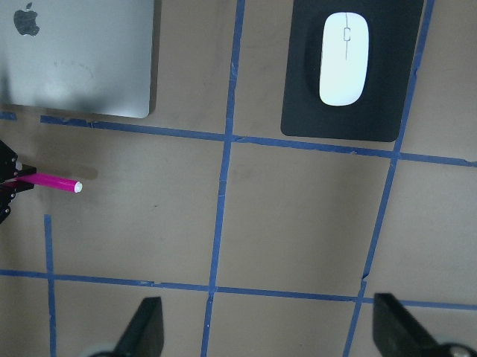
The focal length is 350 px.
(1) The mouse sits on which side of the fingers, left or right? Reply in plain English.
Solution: To bring the tool in line with the mouse, nudge it right.
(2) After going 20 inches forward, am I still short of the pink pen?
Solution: no
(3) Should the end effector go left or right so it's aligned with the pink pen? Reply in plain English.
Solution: To center on the pink pen, the arm must translate left.
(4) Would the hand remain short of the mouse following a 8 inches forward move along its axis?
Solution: yes
